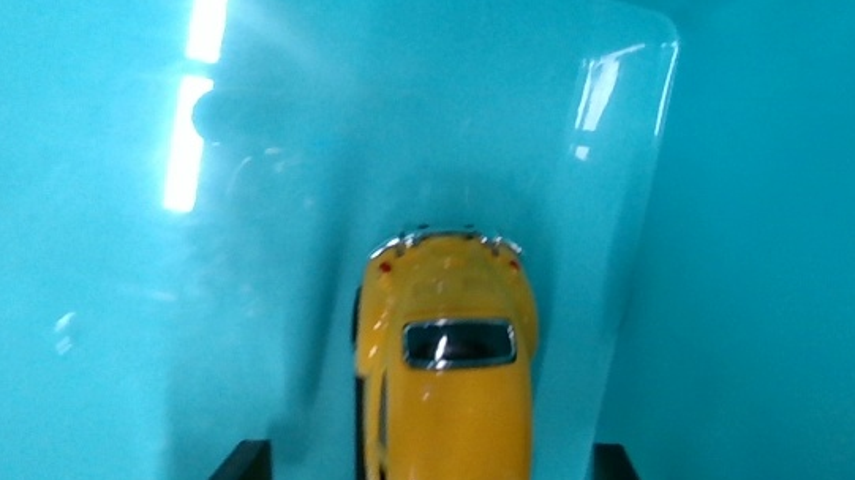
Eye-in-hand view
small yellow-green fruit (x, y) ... not in the image
finger alignment to the car located at (444, 416) ... 0.5 cm right, 2.7 cm up
